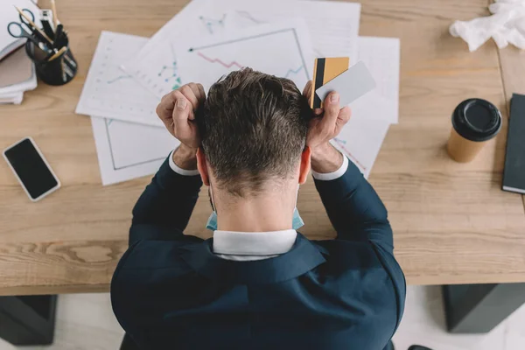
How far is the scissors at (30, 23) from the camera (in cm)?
97.5
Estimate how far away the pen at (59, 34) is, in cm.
97.5
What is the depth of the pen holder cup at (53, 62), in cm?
101.5
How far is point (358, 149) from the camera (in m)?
1.012
